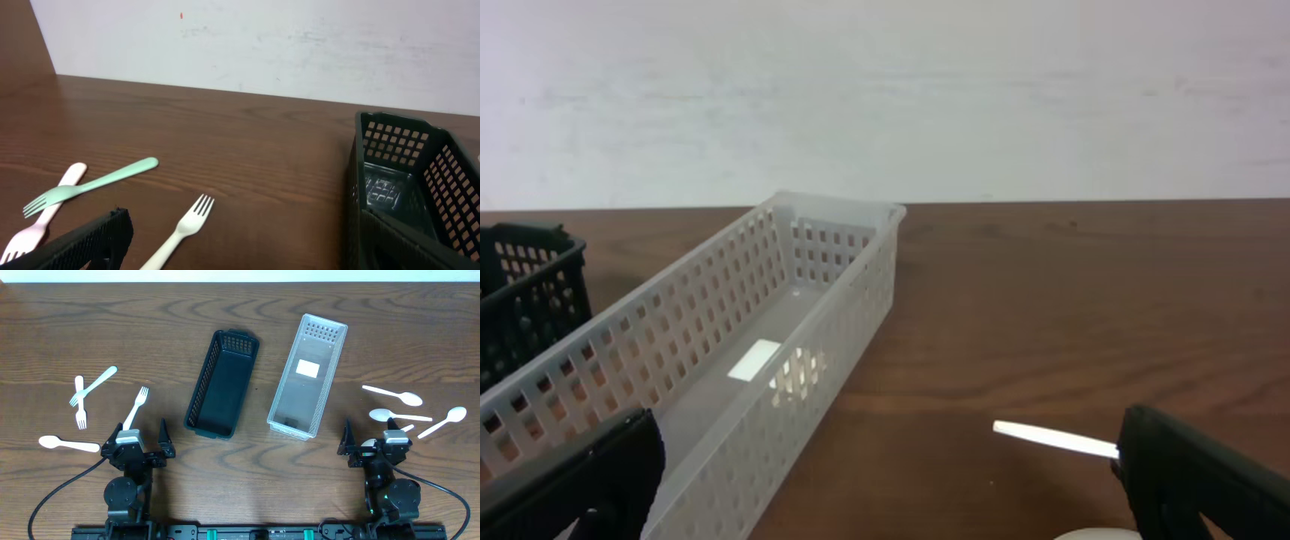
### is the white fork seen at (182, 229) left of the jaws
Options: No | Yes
Yes

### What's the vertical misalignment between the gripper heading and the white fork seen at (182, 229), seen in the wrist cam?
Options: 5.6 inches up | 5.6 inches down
5.6 inches down

